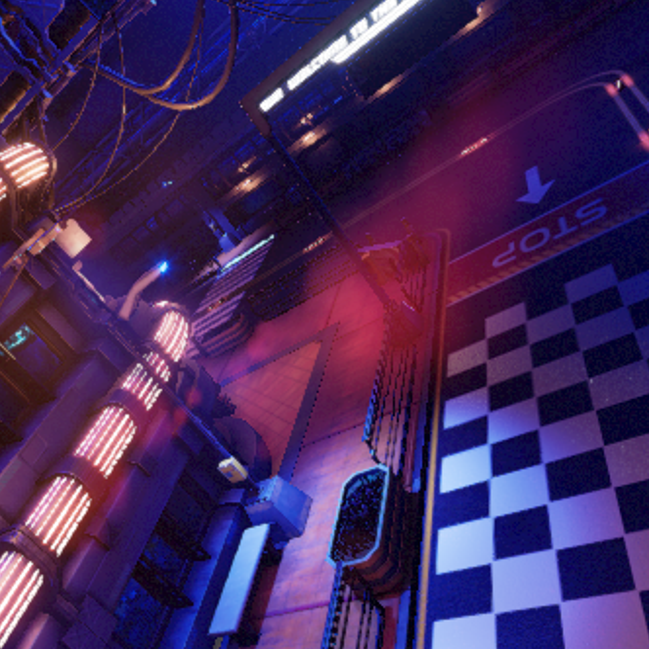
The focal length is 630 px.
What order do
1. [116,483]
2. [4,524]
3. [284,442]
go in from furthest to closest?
[284,442], [116,483], [4,524]

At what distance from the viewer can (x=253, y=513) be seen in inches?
504

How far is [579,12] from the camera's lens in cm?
3419

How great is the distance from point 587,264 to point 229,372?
12.6 meters

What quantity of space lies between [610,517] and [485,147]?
1995 cm

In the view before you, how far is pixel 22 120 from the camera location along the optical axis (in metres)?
17.6

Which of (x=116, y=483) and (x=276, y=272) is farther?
(x=276, y=272)

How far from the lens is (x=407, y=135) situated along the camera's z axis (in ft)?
116

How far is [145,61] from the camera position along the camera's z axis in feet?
142

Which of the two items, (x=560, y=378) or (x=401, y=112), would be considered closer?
(x=560, y=378)

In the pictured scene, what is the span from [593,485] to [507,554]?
5.40ft

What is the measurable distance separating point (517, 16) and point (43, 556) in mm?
35154

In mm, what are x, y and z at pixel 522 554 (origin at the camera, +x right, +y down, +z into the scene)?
(2874, 3481, 9735)

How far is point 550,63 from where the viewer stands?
30.9 m

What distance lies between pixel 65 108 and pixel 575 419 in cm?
4374

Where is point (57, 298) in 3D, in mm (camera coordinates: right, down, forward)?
(-5454, -535, 12077)

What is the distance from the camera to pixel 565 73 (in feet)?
92.8

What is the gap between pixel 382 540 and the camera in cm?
1011

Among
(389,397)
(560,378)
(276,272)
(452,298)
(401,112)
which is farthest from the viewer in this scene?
(401,112)

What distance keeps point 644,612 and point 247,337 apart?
18.5 m

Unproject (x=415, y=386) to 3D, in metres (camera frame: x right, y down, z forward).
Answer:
(1.96, 1.49, 14.96)

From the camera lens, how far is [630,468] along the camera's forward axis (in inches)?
396

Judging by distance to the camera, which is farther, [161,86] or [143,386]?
[161,86]
